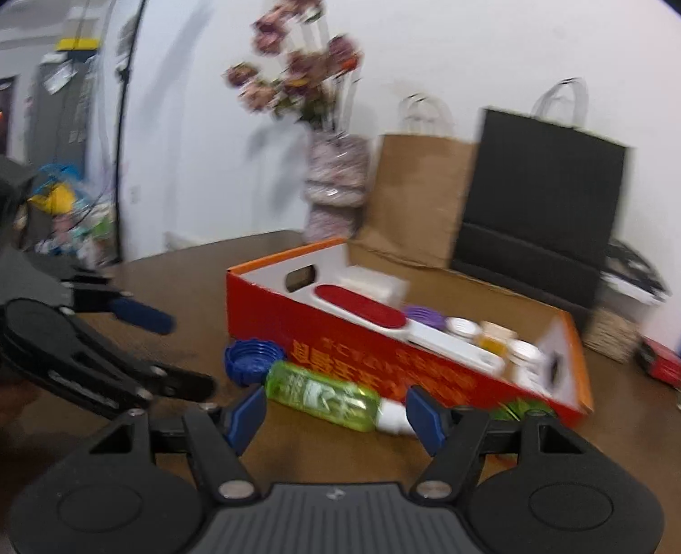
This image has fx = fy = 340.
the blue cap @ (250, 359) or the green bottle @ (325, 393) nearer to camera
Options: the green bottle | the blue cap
the green bottle
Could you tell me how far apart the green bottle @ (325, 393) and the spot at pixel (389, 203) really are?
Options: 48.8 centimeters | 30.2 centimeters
48.8 centimeters
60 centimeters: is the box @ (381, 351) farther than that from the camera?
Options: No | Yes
No
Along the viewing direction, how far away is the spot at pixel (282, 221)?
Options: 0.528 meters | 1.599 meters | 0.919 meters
0.919 meters
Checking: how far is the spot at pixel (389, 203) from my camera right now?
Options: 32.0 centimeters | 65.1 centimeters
65.1 centimeters
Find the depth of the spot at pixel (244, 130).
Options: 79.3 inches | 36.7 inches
36.7 inches
